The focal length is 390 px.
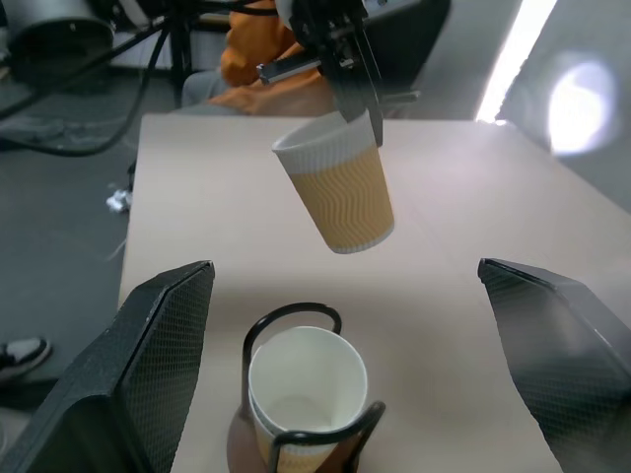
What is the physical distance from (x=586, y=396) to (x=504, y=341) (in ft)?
0.083

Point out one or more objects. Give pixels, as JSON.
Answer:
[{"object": "sneaker", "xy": [23, 355]}, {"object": "grey floor", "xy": [59, 226]}]

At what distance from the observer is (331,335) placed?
24.6cm

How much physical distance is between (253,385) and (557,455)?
0.198m

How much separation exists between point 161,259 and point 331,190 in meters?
0.261

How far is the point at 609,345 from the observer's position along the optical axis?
0.203 ft

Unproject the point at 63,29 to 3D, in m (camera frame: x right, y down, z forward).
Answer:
(-0.158, -0.133, 0.247)

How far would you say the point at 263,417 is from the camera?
0.204 metres

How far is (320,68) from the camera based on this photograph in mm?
248

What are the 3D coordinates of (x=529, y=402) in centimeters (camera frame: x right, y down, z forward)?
(4.6, 3.5, 8.0)

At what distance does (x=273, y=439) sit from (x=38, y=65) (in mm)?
280

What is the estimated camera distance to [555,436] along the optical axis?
0.073m

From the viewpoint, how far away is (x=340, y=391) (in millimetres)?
258

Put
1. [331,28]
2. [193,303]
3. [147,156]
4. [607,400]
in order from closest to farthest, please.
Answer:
[607,400] → [193,303] → [331,28] → [147,156]

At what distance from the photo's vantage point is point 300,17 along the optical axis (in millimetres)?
219

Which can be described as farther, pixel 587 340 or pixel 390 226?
pixel 390 226

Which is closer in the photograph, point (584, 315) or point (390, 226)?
point (584, 315)

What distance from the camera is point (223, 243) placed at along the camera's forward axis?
0.456 m
